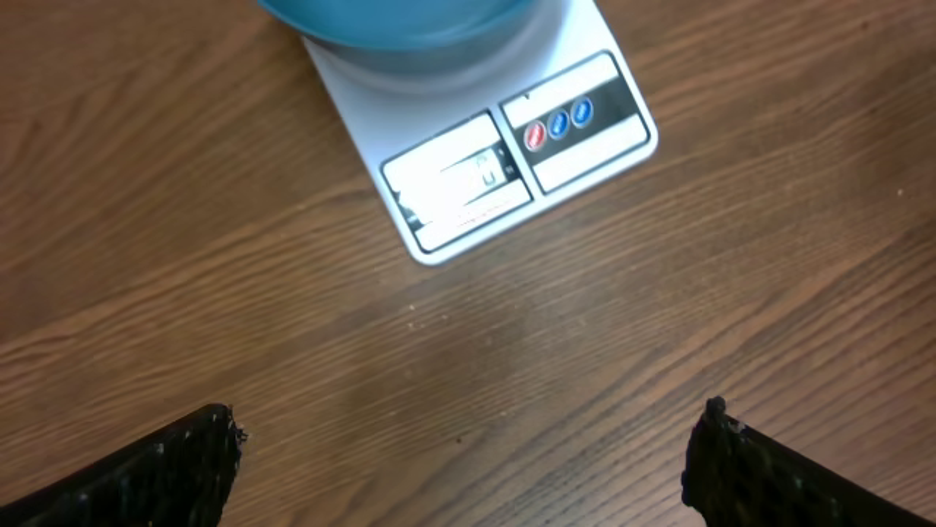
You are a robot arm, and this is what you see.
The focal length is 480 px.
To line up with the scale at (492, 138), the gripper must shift right.
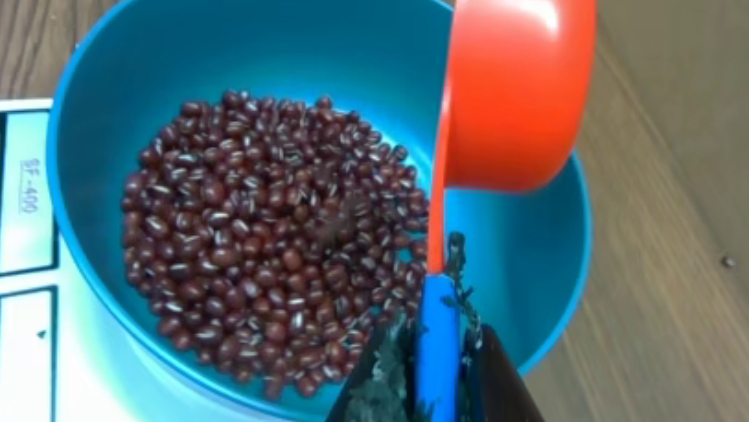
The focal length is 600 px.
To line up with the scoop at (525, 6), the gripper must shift right.
